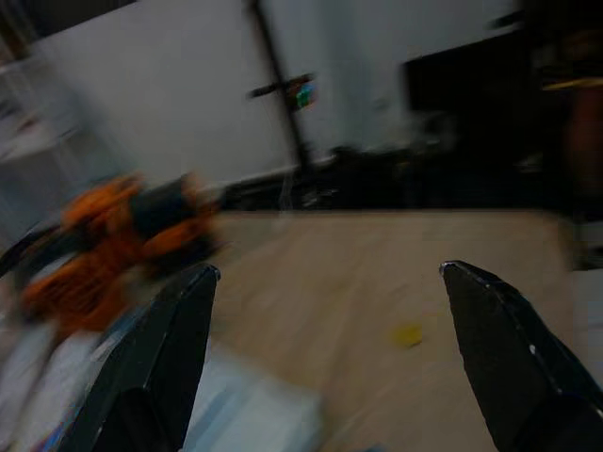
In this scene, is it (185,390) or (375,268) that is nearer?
(185,390)

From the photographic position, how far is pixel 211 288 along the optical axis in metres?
0.102

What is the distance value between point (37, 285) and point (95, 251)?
0.062 m

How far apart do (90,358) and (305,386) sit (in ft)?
0.584

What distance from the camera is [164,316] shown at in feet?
0.255

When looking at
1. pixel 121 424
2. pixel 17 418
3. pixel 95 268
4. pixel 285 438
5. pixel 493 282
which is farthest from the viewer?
pixel 95 268

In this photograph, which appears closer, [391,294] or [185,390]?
[185,390]

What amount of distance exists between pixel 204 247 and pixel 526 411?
371 mm

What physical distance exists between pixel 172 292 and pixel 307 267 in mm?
258

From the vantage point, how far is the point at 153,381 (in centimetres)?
6.7

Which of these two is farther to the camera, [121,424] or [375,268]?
[375,268]

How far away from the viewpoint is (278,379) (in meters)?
0.254

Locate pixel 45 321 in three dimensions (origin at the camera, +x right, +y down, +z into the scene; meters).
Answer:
(-0.235, 0.087, 0.343)

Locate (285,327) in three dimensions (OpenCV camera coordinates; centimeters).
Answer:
(-1.5, 7.8, 29.3)

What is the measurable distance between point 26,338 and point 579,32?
1.222 metres

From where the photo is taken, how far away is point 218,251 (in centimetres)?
41.1

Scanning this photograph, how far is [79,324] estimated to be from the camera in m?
0.342

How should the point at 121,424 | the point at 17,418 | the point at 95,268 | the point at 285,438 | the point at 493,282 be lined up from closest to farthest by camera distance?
the point at 121,424 < the point at 493,282 < the point at 285,438 < the point at 17,418 < the point at 95,268

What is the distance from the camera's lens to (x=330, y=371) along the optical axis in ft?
0.816

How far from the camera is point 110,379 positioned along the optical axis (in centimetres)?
6.6

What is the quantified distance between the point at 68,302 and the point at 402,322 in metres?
0.287

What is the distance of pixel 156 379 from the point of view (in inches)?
2.68

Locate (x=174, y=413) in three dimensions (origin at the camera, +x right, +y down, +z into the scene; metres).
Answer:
(-0.026, 0.037, 0.074)
